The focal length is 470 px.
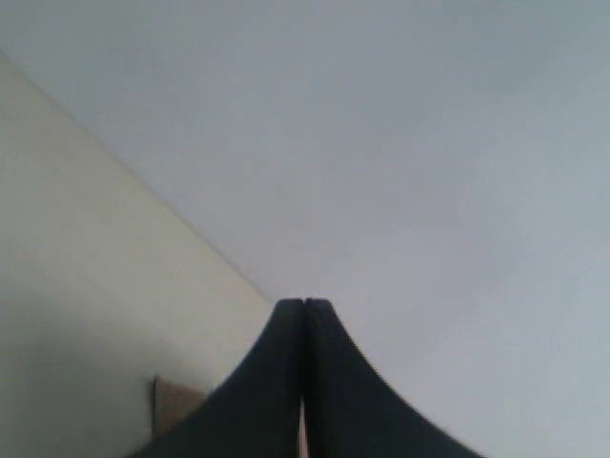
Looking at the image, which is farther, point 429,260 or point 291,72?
point 429,260

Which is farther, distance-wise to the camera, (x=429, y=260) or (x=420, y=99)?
(x=429, y=260)

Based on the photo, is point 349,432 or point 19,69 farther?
point 19,69

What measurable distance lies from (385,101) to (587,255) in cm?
38.3

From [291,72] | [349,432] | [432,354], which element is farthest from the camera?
[432,354]

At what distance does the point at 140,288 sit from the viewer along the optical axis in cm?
50.9

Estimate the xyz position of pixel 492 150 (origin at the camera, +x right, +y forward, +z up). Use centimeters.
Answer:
(25.8, 64.3, 7.8)

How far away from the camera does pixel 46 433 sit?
1.021 ft

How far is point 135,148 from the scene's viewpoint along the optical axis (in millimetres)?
650

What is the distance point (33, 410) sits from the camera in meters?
0.316

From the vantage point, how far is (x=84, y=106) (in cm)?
63.1

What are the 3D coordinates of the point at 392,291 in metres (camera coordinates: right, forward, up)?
(0.137, 0.725, -0.129)

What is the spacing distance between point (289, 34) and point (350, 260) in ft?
1.085

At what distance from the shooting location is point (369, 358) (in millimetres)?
771

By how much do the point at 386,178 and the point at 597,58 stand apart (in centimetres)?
30.1

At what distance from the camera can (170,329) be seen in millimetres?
500

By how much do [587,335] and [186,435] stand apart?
84.6cm

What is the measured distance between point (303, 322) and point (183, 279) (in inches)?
20.56

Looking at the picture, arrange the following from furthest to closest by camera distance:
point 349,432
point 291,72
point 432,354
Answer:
point 432,354
point 291,72
point 349,432

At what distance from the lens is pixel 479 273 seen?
0.711 metres

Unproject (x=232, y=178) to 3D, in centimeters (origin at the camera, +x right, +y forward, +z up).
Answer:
(-10.1, 66.3, 4.1)

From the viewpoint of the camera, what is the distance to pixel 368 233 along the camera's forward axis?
68.9 centimetres

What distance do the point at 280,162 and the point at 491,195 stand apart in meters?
0.301
